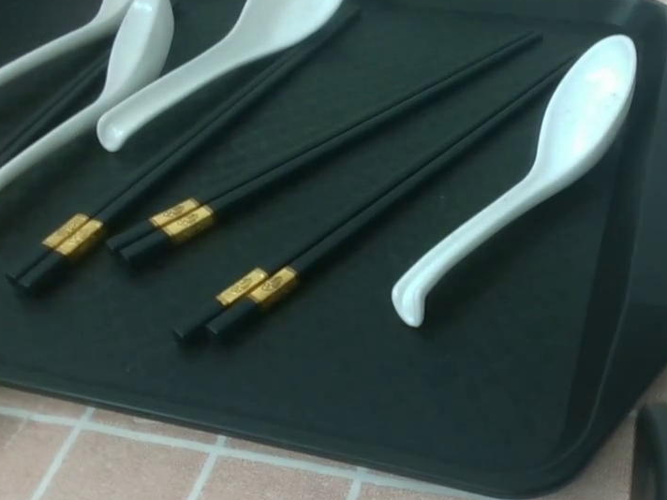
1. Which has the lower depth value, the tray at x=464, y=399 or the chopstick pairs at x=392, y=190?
The tray
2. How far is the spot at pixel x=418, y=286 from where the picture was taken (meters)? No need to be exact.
~0.29 m
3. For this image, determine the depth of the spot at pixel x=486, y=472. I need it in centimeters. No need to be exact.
~24 cm
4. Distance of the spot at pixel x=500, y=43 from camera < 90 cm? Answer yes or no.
Yes
